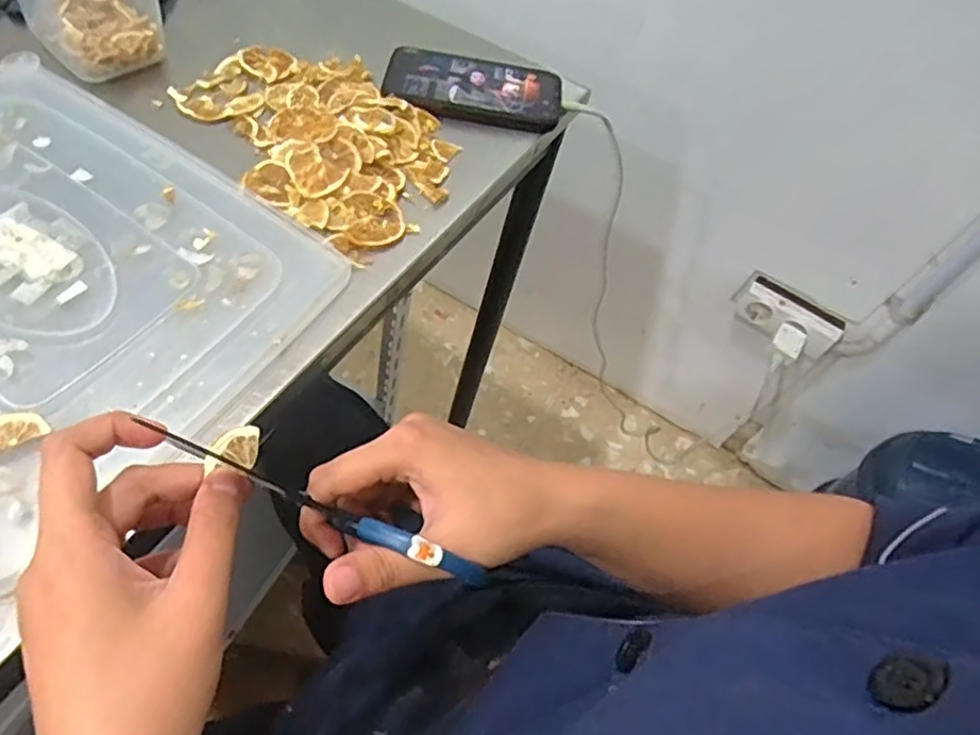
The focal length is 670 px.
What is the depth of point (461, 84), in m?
0.577
